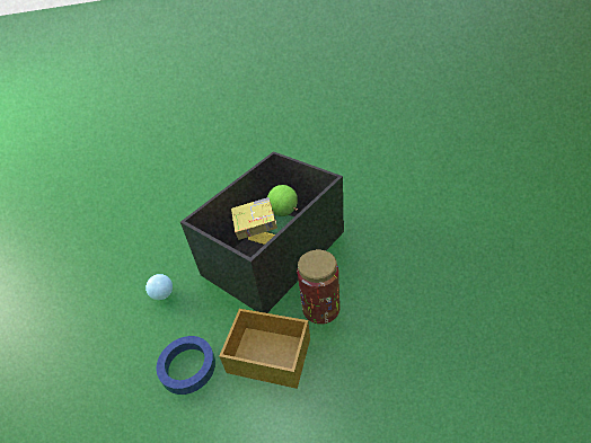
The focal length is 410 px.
How far back from the lens is the ball seen at (159, 286)?
[A] 0.872 m
[B] 0.517 m
[C] 1.471 m

A

If I'm looking through this camera, how far away is the surface at (298, 375)?
[A] 1.440 m
[B] 0.366 m
[C] 0.185 m
[D] 0.726 m

D

I want to know how far the ball seen at (159, 286) is from the jar seen at (319, 286).
[A] 0.126 m
[B] 0.362 m
[C] 0.213 m

B

